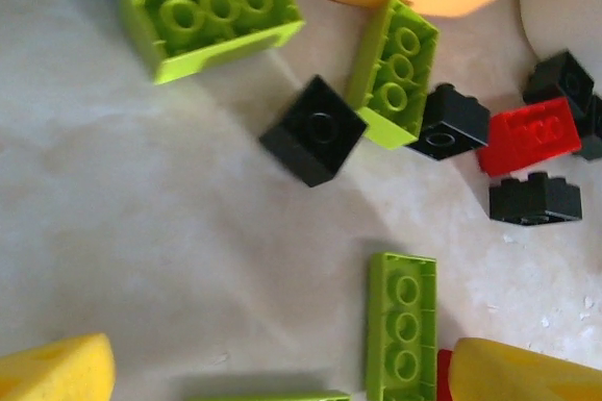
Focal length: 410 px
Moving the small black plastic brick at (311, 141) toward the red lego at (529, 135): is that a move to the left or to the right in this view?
right
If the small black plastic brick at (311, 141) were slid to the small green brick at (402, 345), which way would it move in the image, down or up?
down
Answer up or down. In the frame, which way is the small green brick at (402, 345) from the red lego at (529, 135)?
down
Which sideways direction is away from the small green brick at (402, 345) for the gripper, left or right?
left
